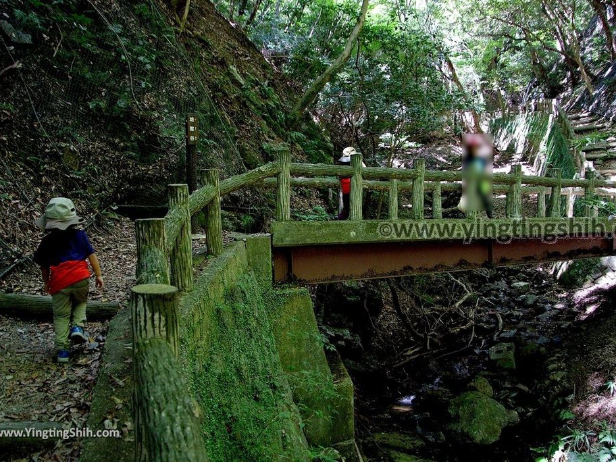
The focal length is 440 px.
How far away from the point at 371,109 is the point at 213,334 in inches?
430

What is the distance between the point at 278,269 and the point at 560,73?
94.3 feet

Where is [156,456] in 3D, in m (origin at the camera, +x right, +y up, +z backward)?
(-0.54, -0.80, -1.56)

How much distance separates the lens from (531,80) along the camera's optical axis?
30.4 m

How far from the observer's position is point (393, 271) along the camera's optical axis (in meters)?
7.34

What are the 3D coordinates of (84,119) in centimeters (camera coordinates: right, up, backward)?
(-466, 233, -923)

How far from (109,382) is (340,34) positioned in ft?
47.0

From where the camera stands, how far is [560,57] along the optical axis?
27894mm

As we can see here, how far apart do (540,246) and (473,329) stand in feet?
12.6

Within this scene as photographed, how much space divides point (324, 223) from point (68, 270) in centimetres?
347

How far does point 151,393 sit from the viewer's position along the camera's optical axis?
175 cm

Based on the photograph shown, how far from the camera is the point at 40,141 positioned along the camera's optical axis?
26.9 feet

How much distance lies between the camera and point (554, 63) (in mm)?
28381

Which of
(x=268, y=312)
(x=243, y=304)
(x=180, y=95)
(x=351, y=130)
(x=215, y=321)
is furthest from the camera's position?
(x=351, y=130)

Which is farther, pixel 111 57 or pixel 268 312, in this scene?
pixel 111 57

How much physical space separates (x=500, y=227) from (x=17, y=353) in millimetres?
7332

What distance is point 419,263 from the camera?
7.59 meters

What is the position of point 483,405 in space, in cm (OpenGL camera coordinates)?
(353, -351, -868)

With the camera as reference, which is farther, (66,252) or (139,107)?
(139,107)

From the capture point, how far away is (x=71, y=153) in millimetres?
8563

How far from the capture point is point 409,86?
1297 cm

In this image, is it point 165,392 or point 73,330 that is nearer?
point 165,392

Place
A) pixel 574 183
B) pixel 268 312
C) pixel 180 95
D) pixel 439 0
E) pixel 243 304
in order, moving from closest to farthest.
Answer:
pixel 243 304, pixel 268 312, pixel 574 183, pixel 180 95, pixel 439 0
